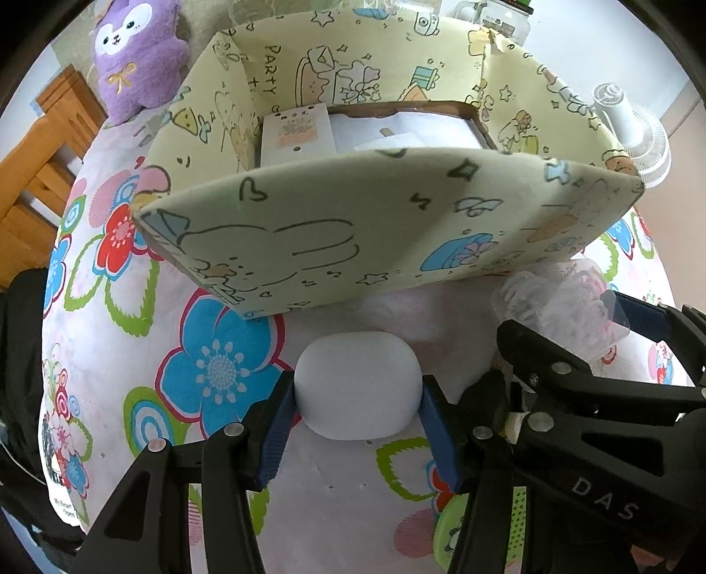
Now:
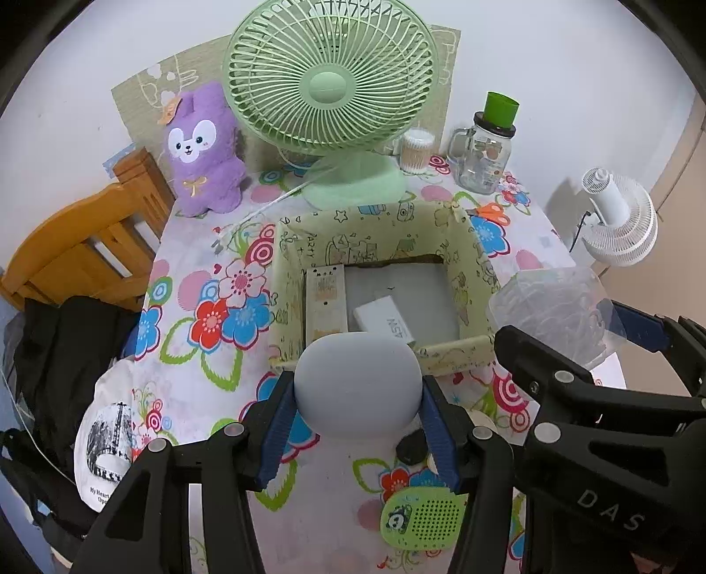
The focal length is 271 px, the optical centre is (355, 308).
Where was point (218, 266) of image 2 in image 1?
[141, 158]
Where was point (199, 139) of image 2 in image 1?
[130, 25]
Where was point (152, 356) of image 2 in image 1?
[57, 305]
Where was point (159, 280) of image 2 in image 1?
[74, 203]
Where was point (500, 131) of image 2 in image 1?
[517, 4]
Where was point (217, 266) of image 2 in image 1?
[140, 159]
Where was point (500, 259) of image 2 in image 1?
hidden
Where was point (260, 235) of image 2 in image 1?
hidden
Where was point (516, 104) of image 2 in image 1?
out of view
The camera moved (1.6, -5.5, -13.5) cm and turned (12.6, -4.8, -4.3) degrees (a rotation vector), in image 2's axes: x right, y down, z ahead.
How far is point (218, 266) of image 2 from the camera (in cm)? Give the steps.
Match in image 1: (141, 158)
Lens distortion: too large to triangulate
Depth ≈ 34.7 cm
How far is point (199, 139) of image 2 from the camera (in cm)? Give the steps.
Match in image 1: (130, 25)
Lens distortion: too large to triangulate
Depth ≈ 29.4 cm
